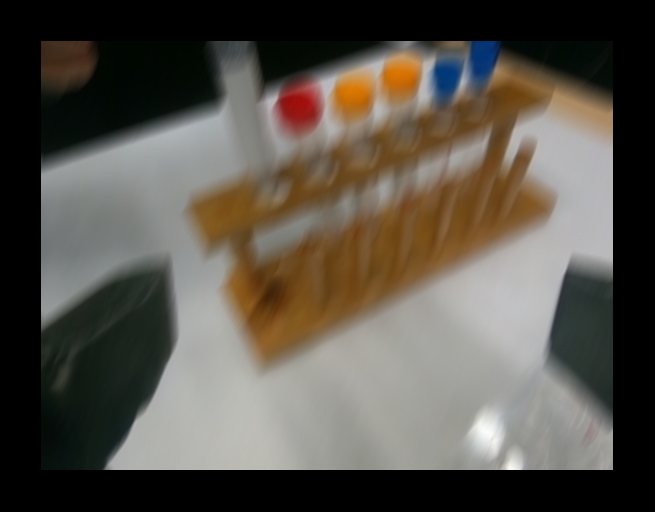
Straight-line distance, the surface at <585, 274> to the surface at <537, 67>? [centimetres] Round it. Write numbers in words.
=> One hundred fifty-eight centimetres
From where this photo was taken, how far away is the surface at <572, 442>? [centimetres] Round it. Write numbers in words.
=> Thirteen centimetres
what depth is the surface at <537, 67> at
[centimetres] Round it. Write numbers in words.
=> One hundred thirty-four centimetres
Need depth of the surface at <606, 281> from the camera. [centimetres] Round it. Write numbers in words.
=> Seven centimetres
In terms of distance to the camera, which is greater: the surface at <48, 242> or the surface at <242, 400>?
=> The surface at <48, 242>
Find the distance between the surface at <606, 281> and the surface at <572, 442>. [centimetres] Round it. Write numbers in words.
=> Nine centimetres
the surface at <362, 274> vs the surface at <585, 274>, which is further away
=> The surface at <362, 274>
